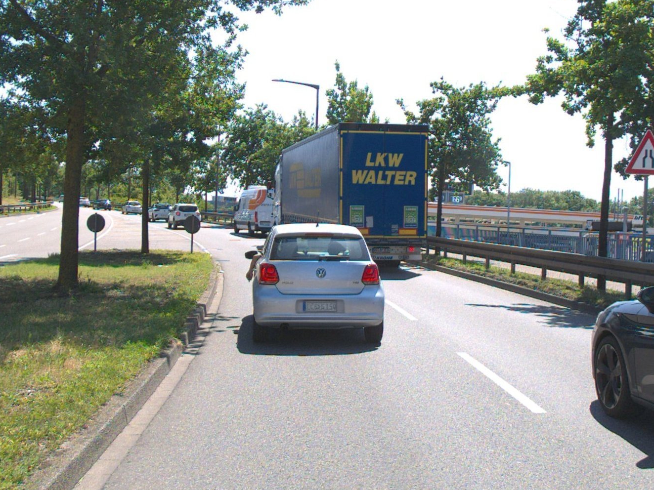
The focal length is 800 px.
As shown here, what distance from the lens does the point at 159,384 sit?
7.29 metres

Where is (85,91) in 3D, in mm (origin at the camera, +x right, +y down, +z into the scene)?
(-4114, -2486, 13544)

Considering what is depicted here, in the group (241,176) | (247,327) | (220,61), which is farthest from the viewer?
(241,176)

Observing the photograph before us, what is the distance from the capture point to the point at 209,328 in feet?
36.9

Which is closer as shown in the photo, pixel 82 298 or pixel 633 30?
pixel 82 298

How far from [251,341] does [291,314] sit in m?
0.95

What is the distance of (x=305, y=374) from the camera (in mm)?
7982

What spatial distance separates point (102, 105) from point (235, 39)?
520cm

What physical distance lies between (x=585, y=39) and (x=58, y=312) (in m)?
11.0

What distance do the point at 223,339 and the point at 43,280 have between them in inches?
305

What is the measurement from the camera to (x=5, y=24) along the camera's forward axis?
13.8 meters

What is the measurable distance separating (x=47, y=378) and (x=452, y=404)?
11.1ft

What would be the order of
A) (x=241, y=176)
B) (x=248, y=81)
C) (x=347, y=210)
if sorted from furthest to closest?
(x=241, y=176) > (x=248, y=81) > (x=347, y=210)

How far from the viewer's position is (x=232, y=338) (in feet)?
34.3

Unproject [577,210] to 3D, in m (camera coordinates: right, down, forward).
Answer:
(23.61, -3.10, 75.02)

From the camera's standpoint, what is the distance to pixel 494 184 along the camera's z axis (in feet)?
95.4

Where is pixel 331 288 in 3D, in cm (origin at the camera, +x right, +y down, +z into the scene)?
(5, 49, 951)

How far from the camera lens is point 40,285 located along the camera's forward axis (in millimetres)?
15499

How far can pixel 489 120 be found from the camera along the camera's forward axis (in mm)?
28764

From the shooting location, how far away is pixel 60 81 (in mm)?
13531

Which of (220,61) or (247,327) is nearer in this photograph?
(247,327)

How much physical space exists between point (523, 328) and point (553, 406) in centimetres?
498

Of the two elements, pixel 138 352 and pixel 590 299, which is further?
pixel 590 299
